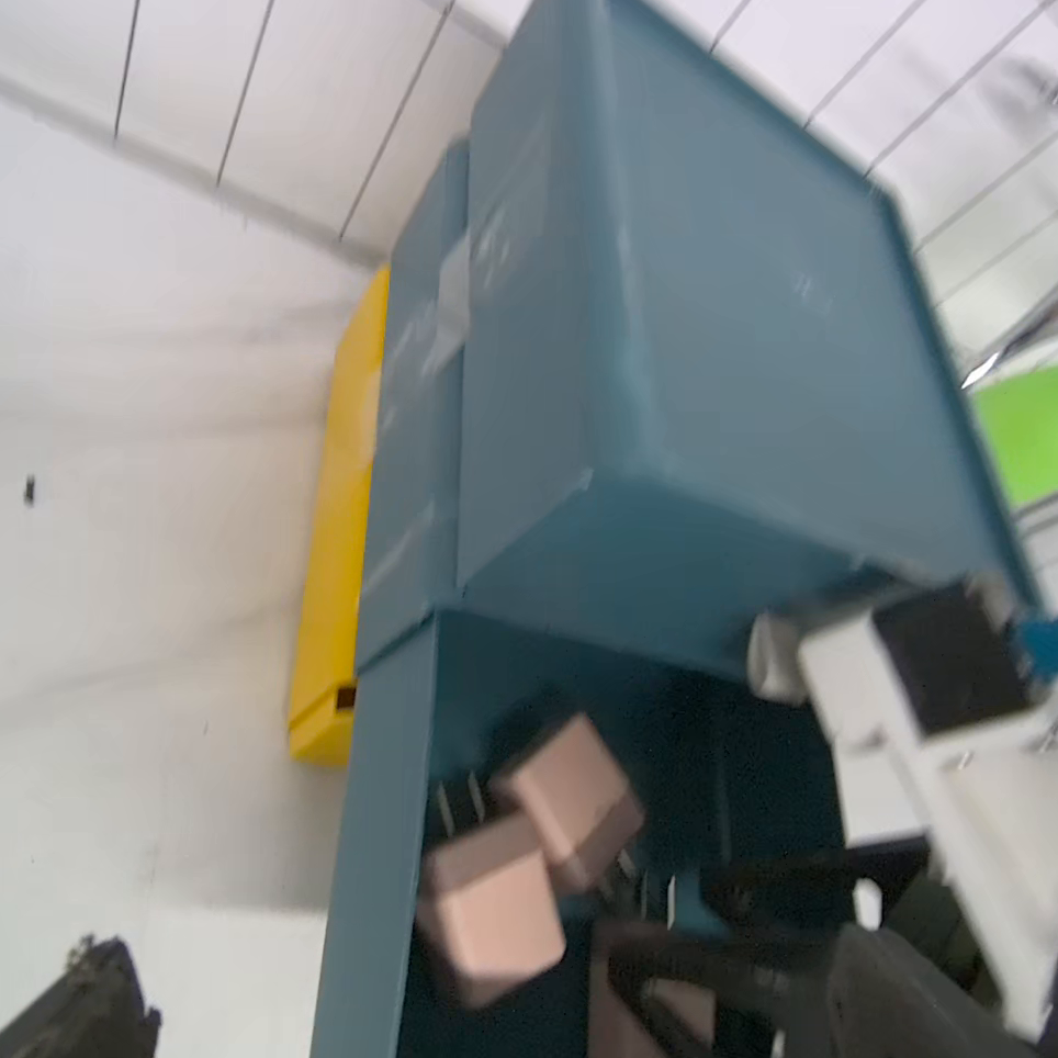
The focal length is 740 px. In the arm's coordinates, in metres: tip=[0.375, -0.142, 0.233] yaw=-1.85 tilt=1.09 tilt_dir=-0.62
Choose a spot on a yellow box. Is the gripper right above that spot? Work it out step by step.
Yellow box: pixel (338, 570)
Where the gripper would land: (126, 981)
Gap right in the picture ≈ 0.039 m
Gap up in the picture ≈ 0.133 m
Picture right, in the arm's axes = (cos(yaw), sin(yaw)) = (cos(-1.85), sin(-1.85)) = (-0.276, -0.961)
Picture up, in the arm's axes = (-sin(yaw), cos(yaw)) = (0.961, -0.276)
Move = gap right × picture right + gap up × picture up = 0.039 × (-0.276, -0.961) + 0.133 × (0.961, -0.276) = (0.117, -0.074) m
Target = tip + move = (0.375, -0.142) + (0.117, -0.074) = (0.492, -0.216) m
Length of the move = √(0.117² + (-0.074)²) = 0.138 m
Lined up (within 0.02 m)? 0.138 ≥ 0.02, so no
